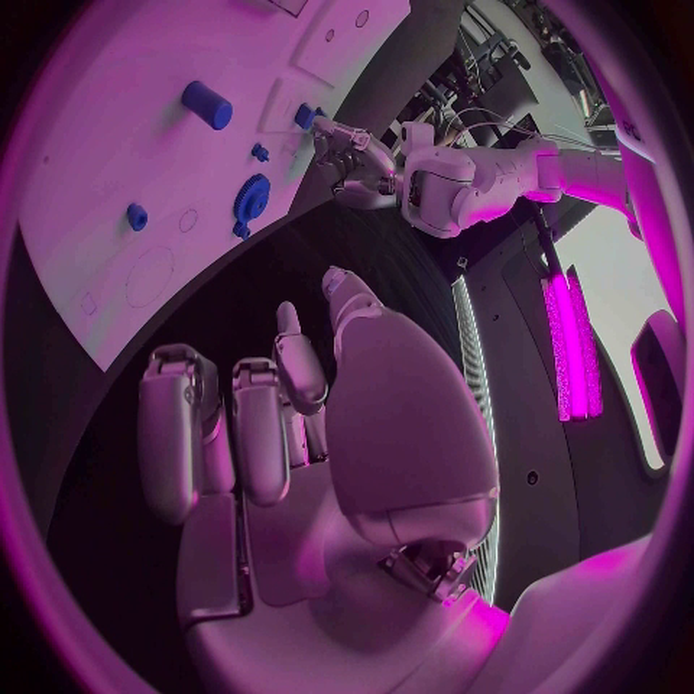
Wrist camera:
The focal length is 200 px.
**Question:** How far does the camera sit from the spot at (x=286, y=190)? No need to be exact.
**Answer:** Around 0.31 m.

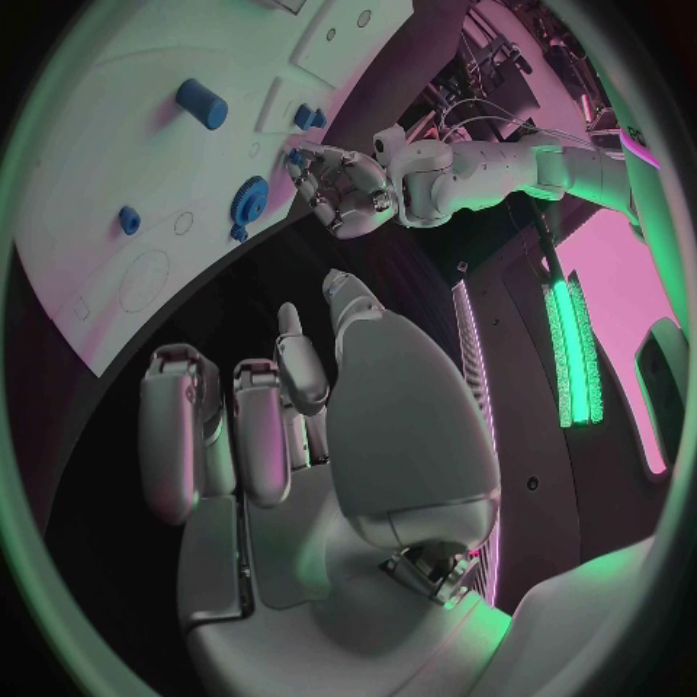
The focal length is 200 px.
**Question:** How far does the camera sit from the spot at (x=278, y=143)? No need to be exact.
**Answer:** Around 0.19 m.

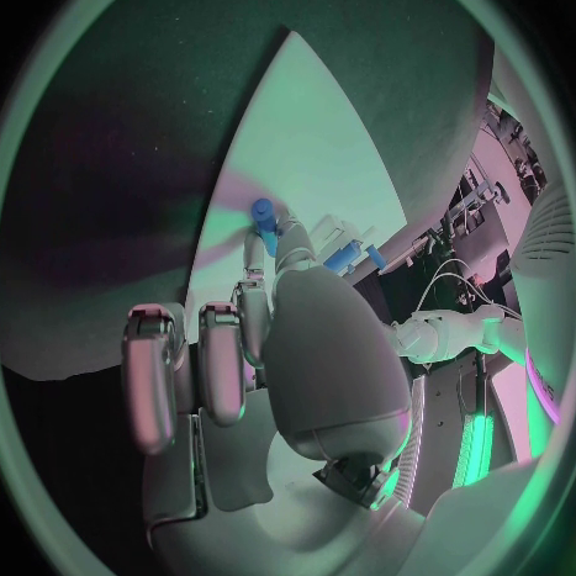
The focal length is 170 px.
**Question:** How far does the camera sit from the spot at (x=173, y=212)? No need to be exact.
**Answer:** Around 0.08 m.

